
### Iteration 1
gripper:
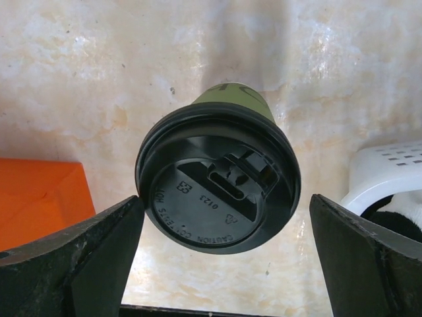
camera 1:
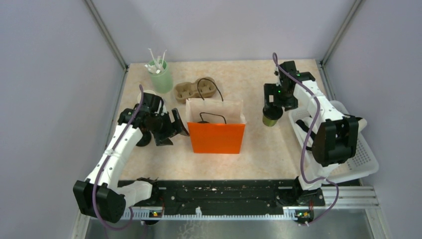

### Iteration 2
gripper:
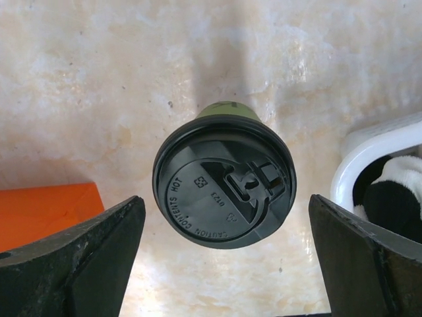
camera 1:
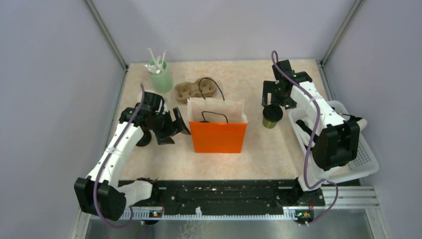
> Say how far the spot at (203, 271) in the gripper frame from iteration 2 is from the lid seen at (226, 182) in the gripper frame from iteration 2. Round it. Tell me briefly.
Approximately 23 cm.
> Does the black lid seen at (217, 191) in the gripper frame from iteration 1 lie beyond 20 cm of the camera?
Nope
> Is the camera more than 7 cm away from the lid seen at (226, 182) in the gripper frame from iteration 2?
Yep
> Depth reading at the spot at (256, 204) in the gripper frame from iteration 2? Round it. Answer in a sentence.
I'd say 17 cm.
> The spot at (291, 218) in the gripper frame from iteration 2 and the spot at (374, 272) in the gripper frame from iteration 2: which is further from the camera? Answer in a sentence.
The spot at (291, 218) in the gripper frame from iteration 2 is the more distant one.
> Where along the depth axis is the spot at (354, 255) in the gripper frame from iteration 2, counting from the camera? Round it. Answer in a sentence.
Its depth is about 9 cm.
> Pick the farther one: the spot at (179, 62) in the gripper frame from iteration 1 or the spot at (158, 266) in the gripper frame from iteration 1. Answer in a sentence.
The spot at (158, 266) in the gripper frame from iteration 1 sits farther back.
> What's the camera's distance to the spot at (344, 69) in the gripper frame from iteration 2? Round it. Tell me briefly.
24 cm, roughly.
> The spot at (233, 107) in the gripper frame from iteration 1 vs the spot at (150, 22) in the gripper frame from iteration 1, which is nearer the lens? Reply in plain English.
The spot at (233, 107) in the gripper frame from iteration 1, by the look of it.
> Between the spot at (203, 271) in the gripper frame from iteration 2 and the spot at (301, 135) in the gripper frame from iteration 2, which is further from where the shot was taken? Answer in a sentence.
The spot at (203, 271) in the gripper frame from iteration 2 lies farther out.
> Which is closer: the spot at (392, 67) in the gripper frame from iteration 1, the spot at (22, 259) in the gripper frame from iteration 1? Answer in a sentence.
The nearer one is the spot at (22, 259) in the gripper frame from iteration 1.
